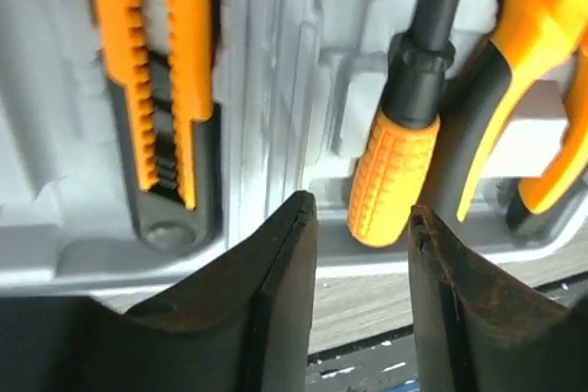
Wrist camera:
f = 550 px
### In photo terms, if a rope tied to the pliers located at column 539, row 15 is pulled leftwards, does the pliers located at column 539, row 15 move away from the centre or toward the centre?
Toward the centre

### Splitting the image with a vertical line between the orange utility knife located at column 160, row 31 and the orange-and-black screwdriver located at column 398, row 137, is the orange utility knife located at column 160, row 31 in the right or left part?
Left

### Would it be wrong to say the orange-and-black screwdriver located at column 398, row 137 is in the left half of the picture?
Yes

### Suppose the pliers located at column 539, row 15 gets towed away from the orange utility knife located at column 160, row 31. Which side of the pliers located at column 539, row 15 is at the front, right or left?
Right

